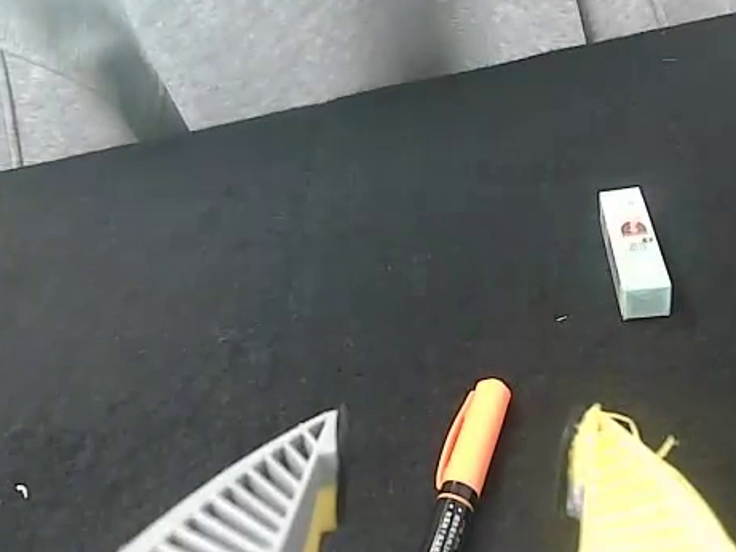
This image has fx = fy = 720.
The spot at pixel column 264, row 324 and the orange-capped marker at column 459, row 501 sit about 13.1 centimetres from each other.
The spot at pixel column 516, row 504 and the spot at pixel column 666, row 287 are 9.1 centimetres apart.
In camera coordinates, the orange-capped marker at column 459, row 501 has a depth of 22.0 centimetres.
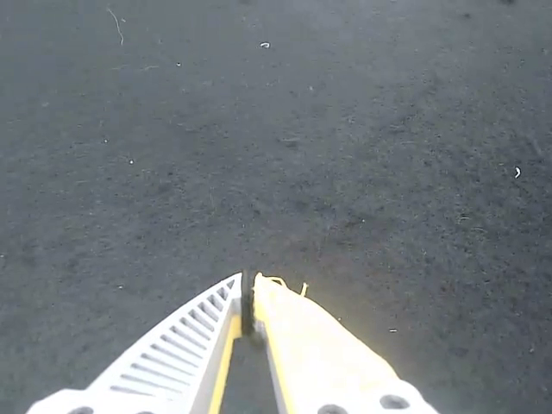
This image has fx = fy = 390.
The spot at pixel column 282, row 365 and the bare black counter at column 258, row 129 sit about 16.3 centimetres from each other.
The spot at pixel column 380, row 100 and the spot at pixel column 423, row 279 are 11.8 centimetres apart.
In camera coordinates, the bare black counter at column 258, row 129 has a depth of 23.1 centimetres.
